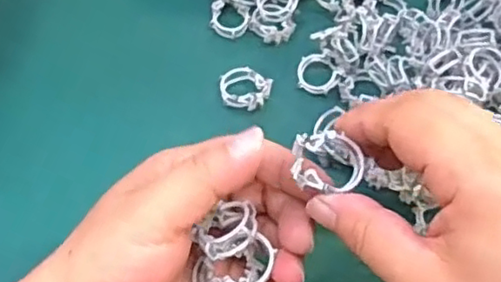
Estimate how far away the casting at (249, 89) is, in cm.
37.5
